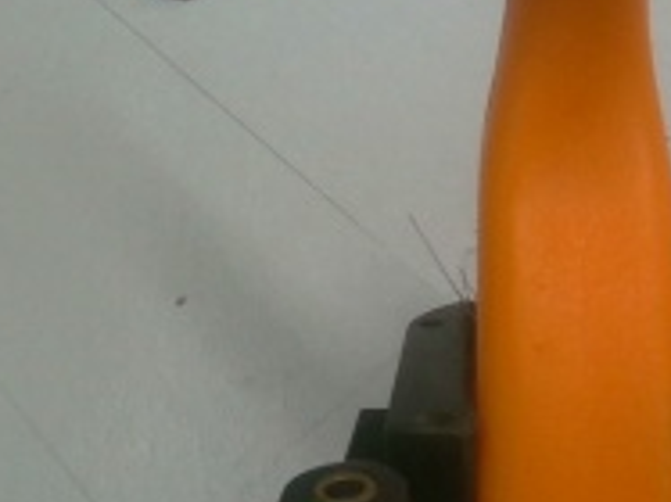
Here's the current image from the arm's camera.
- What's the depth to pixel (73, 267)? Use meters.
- 0.220 m
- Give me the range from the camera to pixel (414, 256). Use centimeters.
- 20.7 cm
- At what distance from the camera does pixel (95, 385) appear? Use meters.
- 0.199 m
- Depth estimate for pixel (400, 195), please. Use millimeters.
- 218 mm
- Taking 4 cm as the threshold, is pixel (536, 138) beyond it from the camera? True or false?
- true
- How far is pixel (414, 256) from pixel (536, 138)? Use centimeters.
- 11.6 cm
